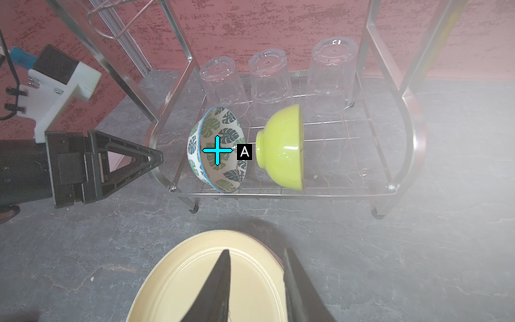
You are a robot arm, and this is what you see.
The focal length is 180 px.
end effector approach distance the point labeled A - 21 centimeters
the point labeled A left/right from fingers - left: 6 centimeters
